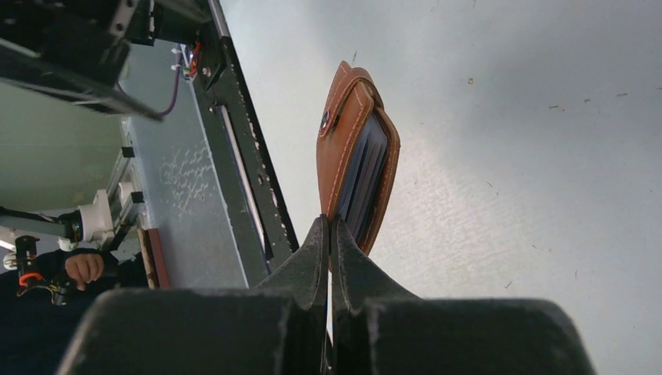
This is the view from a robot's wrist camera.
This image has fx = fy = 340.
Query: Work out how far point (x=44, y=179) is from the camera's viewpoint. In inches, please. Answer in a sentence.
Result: Measured from the camera, point (x=44, y=179) is 63.5in away.
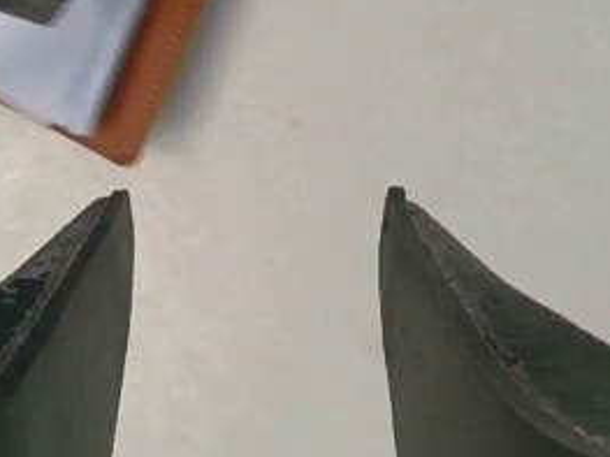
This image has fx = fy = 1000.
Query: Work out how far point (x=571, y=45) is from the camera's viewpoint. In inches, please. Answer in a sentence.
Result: Measured from the camera, point (x=571, y=45) is 11.0in away.
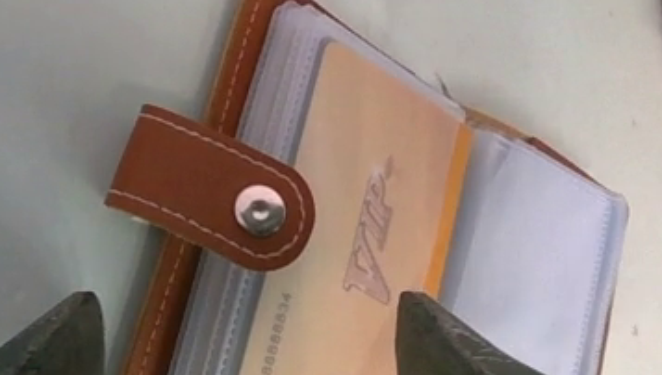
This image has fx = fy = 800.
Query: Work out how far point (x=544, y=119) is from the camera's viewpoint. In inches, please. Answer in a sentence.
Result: Measured from the camera, point (x=544, y=119) is 10.3in away.
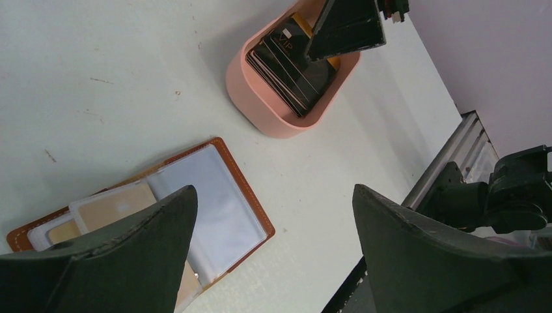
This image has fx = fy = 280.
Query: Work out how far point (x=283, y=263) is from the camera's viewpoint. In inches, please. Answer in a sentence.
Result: Measured from the camera, point (x=283, y=263) is 10.4in away.
